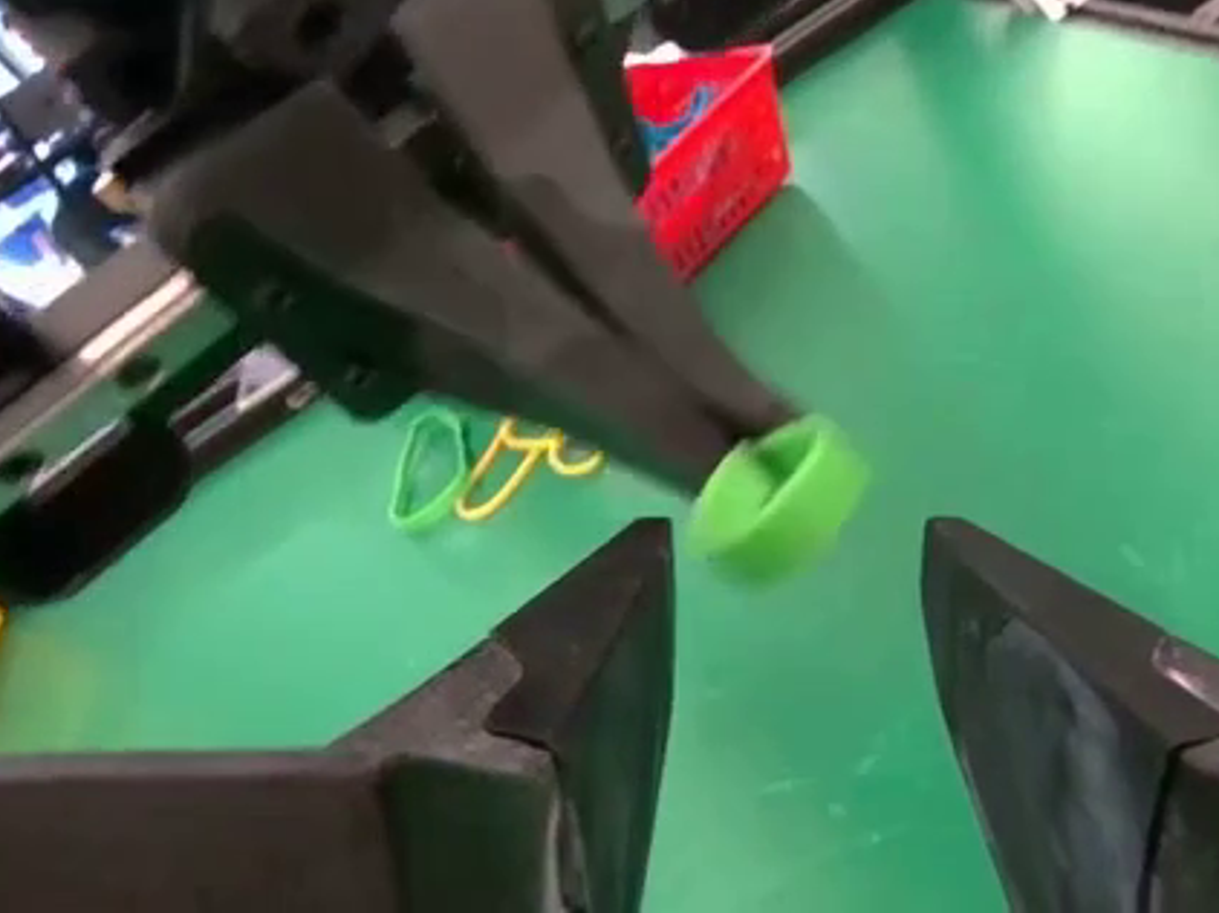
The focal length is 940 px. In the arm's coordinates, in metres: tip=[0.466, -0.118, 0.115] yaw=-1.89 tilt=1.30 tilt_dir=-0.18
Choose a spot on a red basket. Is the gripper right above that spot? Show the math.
Red basket: pixel (723, 163)
Going straight down, the gripper lands at: (797, 565)
Offset right in the picture: about -0.040 m
Offset up in the picture: about 0.304 m
Picture right, in the arm's axes = (cos(yaw), sin(yaw)) = (cos(-1.89), sin(-1.89)) = (-0.314, -0.949)
Picture up, in the arm's axes = (-sin(yaw), cos(yaw)) = (0.949, -0.314)
Move = offset right * picture right + offset up * picture up = -0.040 * (-0.314, -0.949) + 0.304 * (0.949, -0.314) = (0.301, -0.057) m
Target = tip + move = (0.466, -0.118) + (0.301, -0.057) = (0.767, -0.175) m
Distance to move = sqrt(0.301^2 + (-0.057)^2) = 0.306 m
Lined up (within 0.02 m)? 0.306 >= 0.02, so no
